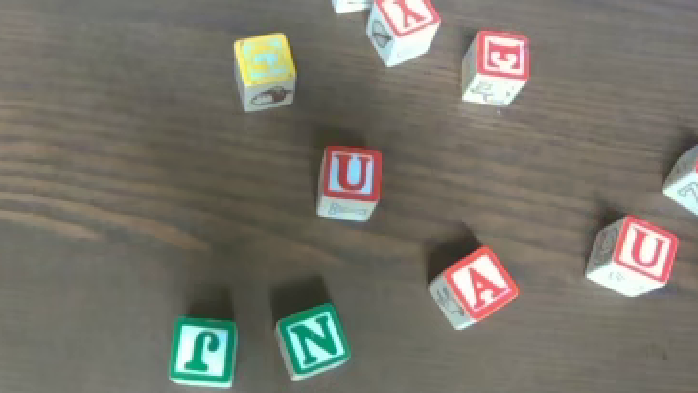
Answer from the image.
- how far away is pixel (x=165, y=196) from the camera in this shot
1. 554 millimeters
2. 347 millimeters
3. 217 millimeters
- 2
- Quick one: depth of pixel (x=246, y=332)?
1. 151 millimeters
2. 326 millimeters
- 2
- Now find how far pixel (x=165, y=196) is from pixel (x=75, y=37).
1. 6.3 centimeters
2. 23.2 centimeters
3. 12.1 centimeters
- 3
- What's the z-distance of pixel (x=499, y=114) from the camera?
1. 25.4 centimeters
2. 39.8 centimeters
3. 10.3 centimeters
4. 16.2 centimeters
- 2
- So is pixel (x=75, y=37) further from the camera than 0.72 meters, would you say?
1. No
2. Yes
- 1
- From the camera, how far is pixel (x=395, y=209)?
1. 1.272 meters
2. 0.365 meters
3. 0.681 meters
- 2
